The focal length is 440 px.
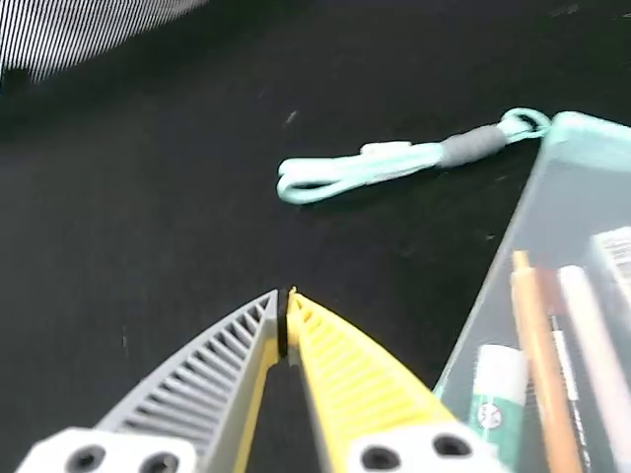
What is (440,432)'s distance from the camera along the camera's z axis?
78 mm

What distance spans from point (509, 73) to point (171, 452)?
0.956 ft

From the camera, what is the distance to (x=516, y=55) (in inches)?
11.31

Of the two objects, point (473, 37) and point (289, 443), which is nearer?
point (289, 443)

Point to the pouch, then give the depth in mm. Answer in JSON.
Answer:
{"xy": [581, 207], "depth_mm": 221}

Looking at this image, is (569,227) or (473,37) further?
(473,37)

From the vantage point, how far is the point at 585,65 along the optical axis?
0.268m

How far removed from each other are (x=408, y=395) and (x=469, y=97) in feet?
0.783

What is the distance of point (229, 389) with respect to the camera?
9.5 cm

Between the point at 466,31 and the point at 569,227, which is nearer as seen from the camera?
the point at 569,227

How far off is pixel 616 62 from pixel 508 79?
59 mm

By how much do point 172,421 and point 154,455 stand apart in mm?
15

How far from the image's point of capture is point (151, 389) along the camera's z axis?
3.63 inches

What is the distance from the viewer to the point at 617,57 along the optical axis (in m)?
0.262

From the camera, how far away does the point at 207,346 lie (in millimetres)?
111

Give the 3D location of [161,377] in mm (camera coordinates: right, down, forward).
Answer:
(-33, 31, 96)

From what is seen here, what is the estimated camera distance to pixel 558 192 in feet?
0.752

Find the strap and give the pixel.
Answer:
(375, 166)

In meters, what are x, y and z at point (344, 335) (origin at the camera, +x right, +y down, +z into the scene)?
(0.008, 0.026, 0.116)
